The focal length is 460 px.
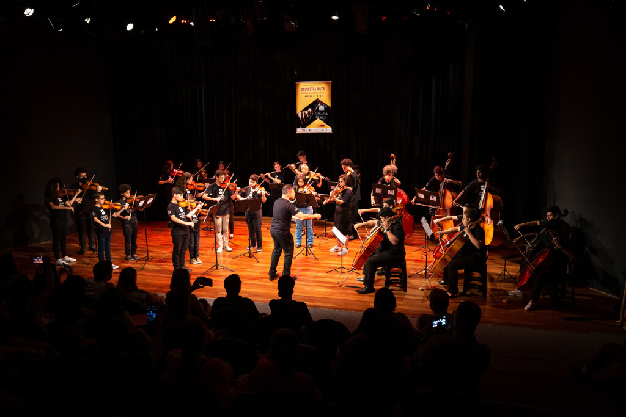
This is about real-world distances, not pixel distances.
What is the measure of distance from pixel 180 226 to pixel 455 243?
14.3 feet

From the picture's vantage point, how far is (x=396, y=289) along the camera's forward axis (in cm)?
705

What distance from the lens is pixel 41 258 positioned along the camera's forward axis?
17.0ft

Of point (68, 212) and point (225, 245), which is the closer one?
point (225, 245)

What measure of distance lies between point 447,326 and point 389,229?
3.03 meters

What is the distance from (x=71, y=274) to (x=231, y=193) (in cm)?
494

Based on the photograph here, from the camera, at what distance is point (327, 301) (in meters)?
6.58

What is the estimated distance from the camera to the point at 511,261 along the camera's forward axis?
8.62 meters

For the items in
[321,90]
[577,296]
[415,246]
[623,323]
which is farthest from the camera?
[321,90]

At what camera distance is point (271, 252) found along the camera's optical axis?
9398 millimetres

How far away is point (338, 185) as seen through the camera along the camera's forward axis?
907cm

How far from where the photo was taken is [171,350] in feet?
11.0

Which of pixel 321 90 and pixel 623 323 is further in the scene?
pixel 321 90

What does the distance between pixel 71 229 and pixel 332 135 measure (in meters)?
7.28

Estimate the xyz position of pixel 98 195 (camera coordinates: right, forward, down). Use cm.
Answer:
(-380, 807, -23)

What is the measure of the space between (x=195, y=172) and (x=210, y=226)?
6.63ft

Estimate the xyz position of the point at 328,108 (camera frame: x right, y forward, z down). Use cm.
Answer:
(43, 1252, -276)

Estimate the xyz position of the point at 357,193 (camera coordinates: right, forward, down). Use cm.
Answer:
(101, 1041, -35)

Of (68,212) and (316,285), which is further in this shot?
(68,212)

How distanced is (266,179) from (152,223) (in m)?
3.53

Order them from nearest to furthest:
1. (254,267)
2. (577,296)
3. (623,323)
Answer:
(623,323), (577,296), (254,267)

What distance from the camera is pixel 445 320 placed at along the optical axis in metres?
3.80

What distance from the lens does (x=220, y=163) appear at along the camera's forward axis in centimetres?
1239
